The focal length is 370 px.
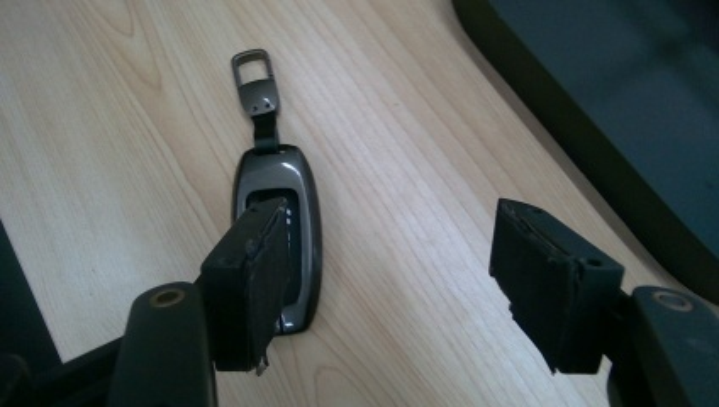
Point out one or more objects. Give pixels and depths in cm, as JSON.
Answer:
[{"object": "key fob", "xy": [294, 175], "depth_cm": 17.2}]

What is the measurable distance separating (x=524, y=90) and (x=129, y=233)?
0.218 meters

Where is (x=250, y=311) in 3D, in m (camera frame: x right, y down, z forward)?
(-0.020, 0.020, 0.070)

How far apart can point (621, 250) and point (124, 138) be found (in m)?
0.265

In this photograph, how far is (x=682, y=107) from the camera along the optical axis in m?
0.204

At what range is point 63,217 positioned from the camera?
0.605 feet

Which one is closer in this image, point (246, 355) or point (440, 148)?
point (246, 355)

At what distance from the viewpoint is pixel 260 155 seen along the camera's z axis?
175 millimetres

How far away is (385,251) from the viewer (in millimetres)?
183

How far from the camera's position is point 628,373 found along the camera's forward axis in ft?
0.210

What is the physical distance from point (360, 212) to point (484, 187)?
0.217ft

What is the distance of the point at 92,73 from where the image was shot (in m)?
0.203

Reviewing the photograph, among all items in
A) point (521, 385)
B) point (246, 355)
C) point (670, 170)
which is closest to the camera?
point (246, 355)

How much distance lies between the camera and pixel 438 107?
20.2cm

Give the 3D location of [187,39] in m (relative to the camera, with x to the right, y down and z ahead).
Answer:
(-0.098, -0.094, 0.210)

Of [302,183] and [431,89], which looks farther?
[431,89]

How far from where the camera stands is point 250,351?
0.232ft

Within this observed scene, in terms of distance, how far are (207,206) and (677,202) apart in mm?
244
